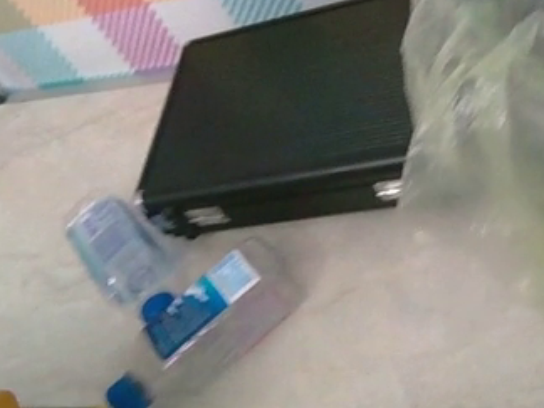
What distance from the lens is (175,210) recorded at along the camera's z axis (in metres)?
0.567

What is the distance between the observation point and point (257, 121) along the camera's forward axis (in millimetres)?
560

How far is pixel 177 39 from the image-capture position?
766 millimetres

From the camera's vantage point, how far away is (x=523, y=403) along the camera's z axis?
0.401m

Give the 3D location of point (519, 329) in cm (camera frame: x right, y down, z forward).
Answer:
(16.4, 8.4, 42.6)

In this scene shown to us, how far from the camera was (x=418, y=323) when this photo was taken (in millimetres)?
463

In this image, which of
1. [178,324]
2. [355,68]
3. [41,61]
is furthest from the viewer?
[41,61]

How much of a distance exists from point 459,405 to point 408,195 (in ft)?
0.907

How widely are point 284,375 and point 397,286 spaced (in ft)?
0.345

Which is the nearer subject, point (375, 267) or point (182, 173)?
point (375, 267)

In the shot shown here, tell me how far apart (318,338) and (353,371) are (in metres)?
0.040

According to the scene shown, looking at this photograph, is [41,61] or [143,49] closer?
[143,49]

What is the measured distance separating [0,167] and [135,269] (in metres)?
0.367

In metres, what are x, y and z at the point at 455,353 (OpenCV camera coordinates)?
(0.124, 0.101, 0.438)

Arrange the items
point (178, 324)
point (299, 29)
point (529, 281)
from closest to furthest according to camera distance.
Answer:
point (529, 281) → point (178, 324) → point (299, 29)

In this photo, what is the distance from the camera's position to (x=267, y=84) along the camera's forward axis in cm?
58.0

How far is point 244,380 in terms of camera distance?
50.5cm

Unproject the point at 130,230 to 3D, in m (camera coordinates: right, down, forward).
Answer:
(-0.119, 0.022, 0.576)

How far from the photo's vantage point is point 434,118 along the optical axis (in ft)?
0.587

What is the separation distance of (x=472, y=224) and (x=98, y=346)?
469 millimetres

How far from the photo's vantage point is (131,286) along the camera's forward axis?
54.7cm

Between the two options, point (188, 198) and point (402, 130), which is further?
point (188, 198)

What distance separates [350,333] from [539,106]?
342 mm
